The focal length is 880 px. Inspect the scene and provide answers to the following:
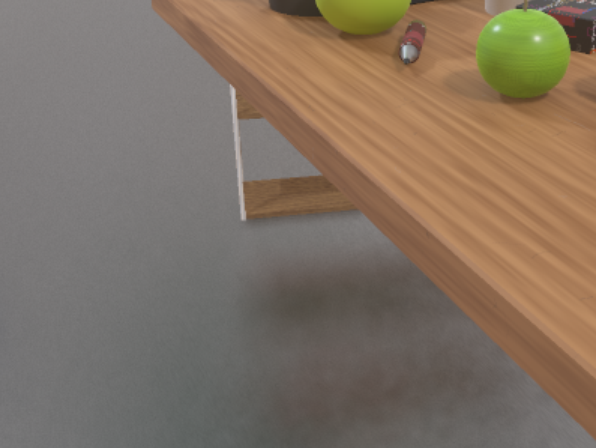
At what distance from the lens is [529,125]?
1.725 feet

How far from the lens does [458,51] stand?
66.2cm

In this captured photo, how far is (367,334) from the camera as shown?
1925 mm

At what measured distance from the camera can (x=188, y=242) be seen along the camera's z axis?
232.9 centimetres

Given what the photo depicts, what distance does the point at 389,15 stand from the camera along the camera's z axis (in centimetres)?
68.0

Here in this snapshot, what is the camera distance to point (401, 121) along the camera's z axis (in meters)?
0.54

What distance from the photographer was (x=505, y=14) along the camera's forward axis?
54.9 centimetres
